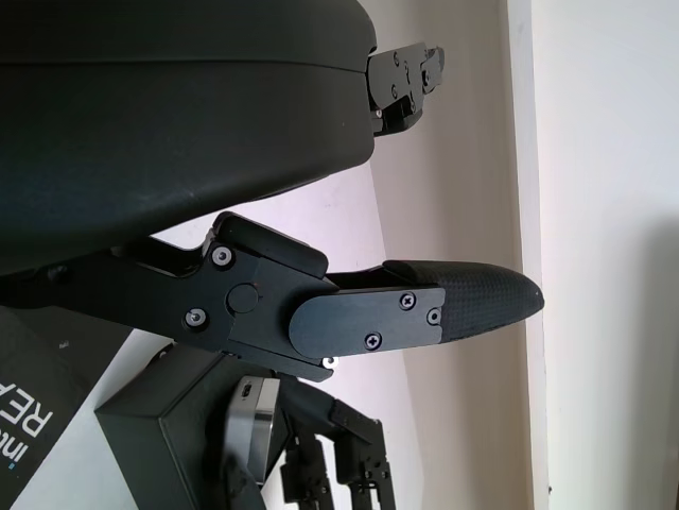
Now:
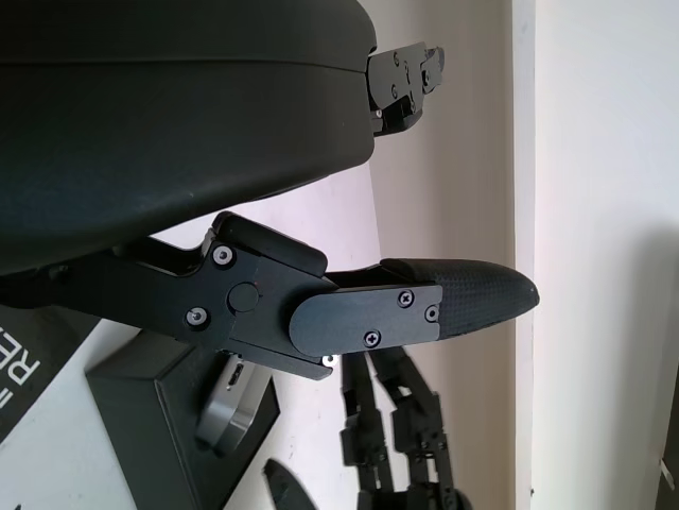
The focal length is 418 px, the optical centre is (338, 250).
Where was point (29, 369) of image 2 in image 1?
[42, 420]
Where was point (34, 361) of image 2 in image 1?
[47, 412]
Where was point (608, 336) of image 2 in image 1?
[620, 331]
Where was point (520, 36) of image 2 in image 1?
[517, 36]
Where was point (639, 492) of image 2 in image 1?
[659, 487]
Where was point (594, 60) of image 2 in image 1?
[594, 55]
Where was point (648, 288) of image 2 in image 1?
[659, 282]
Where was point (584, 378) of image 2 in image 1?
[597, 374]
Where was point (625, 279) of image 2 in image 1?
[635, 274]
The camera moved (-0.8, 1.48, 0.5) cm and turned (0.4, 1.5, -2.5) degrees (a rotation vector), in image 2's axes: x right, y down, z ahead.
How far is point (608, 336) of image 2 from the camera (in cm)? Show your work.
In image 1: (620, 331)
Lens distortion: small
With the camera's turn undone = (620, 331) rotated by (-0.4, -1.5, 2.5) degrees = (601, 344)
Disparity in y = 344 - 336 = 8 px, too small to triangulate
Depth: about 62.7 cm
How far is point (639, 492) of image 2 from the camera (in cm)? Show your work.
In image 1: (659, 487)
Lens distortion: small
With the camera's turn undone = (659, 487) rotated by (-0.4, -1.5, 2.5) degrees = (633, 500)
Disparity in y = 500 - 492 = 8 px, too small to triangulate
Depth: about 69.3 cm
